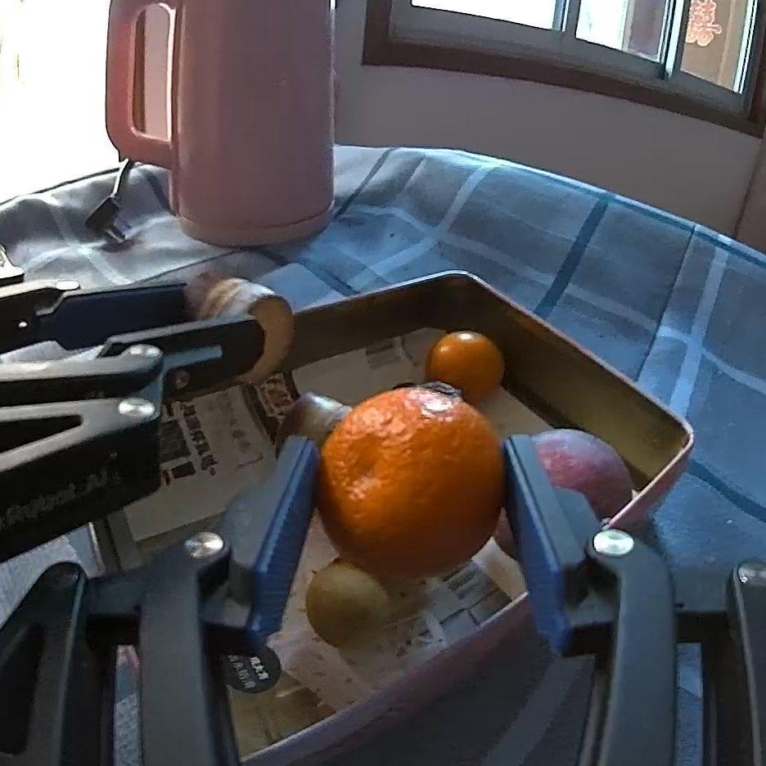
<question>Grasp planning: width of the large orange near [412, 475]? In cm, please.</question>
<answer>It's about 4.2 cm across.</answer>
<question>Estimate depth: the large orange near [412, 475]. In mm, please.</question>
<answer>100 mm from the camera.</answer>
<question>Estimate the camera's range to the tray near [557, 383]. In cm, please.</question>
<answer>Depth: 22.1 cm.</answer>
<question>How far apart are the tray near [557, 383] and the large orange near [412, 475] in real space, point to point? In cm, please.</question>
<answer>They're about 13.9 cm apart.</answer>
